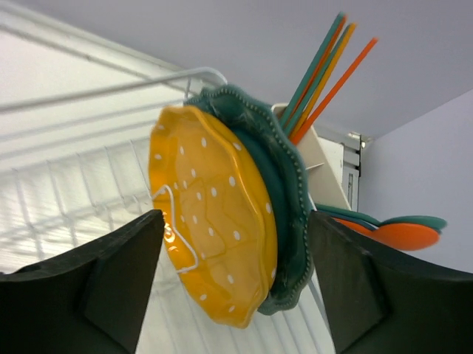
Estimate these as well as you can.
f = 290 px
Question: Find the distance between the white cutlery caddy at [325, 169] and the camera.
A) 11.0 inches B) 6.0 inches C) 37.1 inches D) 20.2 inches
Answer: A) 11.0 inches

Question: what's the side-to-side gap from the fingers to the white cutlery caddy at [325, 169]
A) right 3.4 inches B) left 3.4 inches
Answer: A) right 3.4 inches

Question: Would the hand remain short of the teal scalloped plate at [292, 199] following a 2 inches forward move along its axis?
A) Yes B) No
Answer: B) No

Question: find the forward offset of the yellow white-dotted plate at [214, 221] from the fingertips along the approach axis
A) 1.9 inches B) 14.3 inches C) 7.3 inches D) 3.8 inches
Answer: A) 1.9 inches

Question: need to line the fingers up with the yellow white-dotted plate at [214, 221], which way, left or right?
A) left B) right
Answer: A) left

